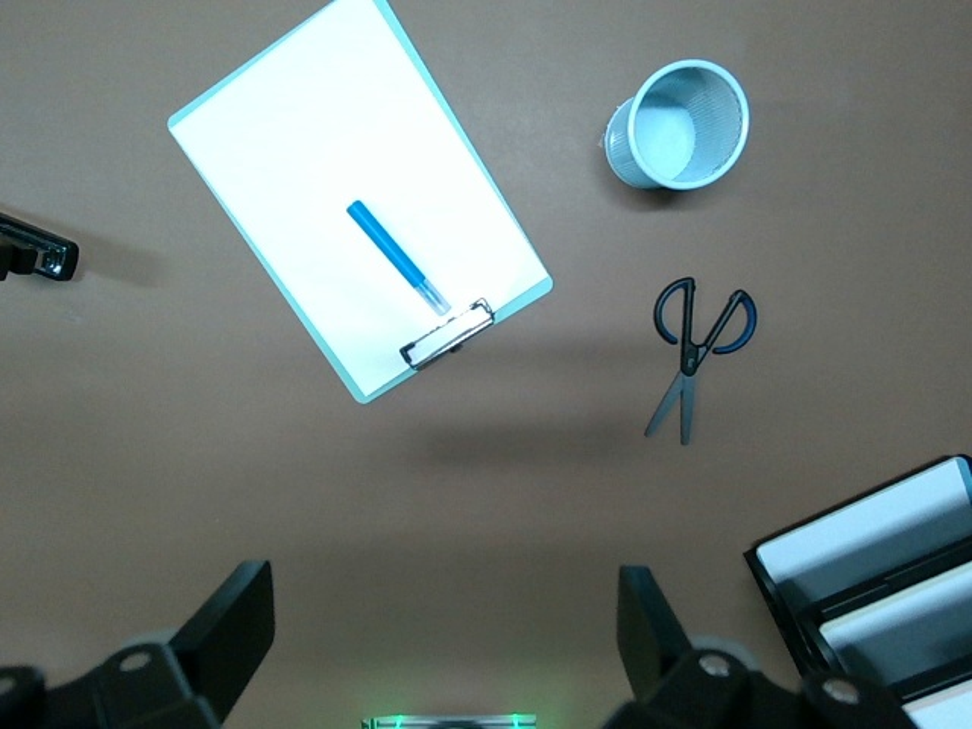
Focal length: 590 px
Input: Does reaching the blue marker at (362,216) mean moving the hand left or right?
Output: left
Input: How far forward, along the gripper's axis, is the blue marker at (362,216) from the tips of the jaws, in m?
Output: 0.382
